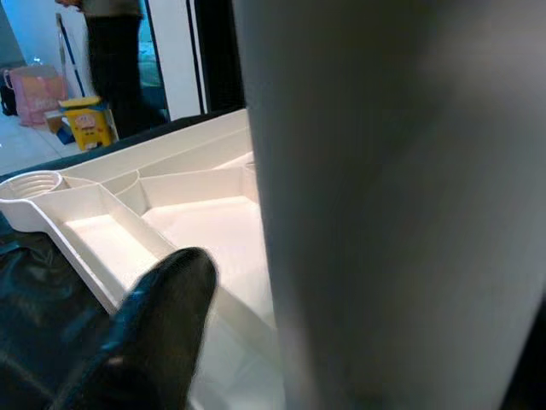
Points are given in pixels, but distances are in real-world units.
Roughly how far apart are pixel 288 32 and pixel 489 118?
2.9 cm

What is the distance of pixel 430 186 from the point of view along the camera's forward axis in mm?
48

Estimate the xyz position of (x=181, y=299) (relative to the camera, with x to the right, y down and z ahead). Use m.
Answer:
(-0.021, 0.022, 0.077)

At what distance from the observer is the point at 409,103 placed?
0.140 feet

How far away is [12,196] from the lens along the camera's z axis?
223mm

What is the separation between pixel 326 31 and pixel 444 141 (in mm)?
22

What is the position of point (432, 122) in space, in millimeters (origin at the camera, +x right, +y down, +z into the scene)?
(21, -10, 45)

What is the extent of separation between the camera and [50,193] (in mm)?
217

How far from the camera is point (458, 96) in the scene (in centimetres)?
4.5

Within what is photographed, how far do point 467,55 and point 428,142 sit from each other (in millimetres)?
12

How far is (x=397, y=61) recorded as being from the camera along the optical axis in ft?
0.13

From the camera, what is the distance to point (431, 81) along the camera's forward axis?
0.04 meters

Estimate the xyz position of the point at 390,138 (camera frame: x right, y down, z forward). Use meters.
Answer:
(0.015, -0.008, 0.045)

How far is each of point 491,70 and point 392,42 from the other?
0.01 metres

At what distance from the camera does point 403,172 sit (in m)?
0.05

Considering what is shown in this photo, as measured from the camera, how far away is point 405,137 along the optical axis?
4.5 centimetres
